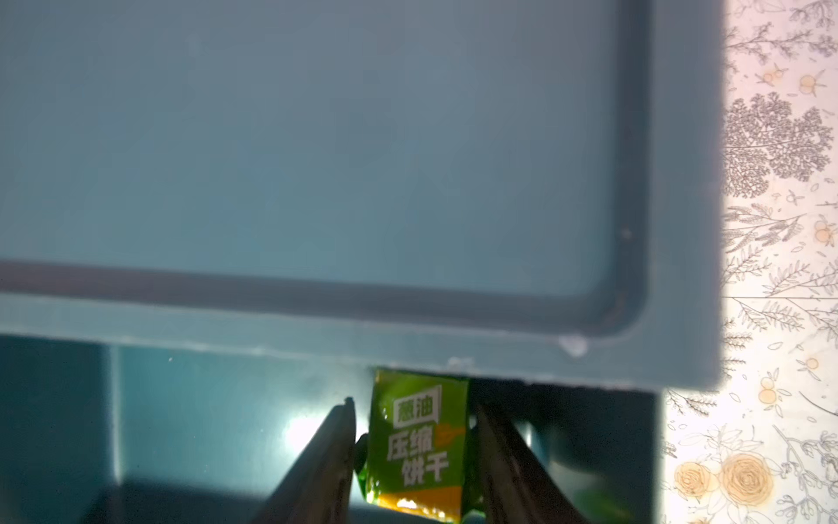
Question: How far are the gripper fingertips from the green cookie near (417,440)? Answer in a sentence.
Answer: The fingertips are 1.0 cm from the green cookie near (417,440).

